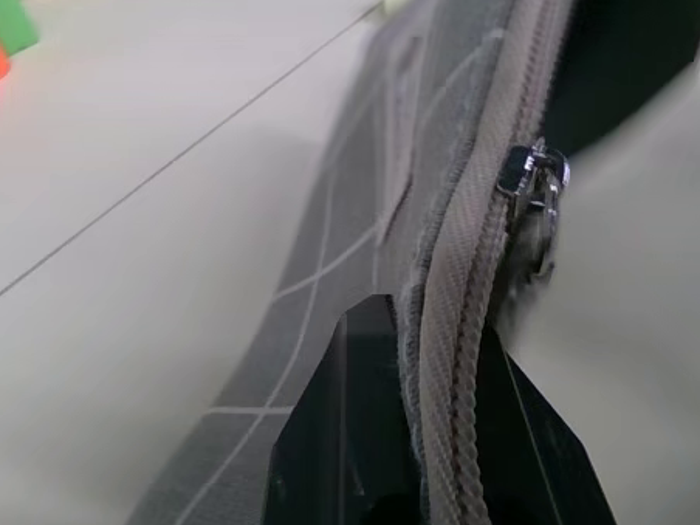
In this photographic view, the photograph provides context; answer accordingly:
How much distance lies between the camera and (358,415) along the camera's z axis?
62 mm

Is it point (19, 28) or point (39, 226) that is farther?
point (19, 28)

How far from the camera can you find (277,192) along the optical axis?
23.2 cm

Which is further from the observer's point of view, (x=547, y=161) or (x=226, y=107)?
(x=226, y=107)

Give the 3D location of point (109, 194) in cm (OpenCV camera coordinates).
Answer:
(-9.8, -2.8, 24.8)

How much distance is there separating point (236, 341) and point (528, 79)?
12.4 cm

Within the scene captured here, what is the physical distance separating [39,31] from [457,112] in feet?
1.310

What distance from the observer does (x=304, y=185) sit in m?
0.233

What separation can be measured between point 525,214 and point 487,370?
0.018 meters

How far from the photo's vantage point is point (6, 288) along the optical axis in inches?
8.44

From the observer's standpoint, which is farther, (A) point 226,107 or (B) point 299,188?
(A) point 226,107

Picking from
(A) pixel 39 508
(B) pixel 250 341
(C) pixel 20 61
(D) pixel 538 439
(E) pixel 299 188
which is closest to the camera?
(D) pixel 538 439

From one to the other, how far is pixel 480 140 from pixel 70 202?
0.217 meters

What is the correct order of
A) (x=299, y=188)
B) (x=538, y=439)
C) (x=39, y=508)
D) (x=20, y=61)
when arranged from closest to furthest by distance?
(x=538, y=439)
(x=39, y=508)
(x=299, y=188)
(x=20, y=61)

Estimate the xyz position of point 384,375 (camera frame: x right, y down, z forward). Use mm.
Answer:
(4, 12, 66)

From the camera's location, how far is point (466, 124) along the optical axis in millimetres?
79

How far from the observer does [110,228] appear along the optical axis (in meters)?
0.232

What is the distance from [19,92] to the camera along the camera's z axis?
0.336 metres

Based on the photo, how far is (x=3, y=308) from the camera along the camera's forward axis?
0.207 metres

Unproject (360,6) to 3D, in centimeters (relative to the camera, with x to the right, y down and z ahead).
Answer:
(0.6, -14.6, 34.9)

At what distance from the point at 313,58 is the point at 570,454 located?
11.00 inches

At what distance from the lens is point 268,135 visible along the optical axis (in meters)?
0.263

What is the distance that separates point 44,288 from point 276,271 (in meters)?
0.085
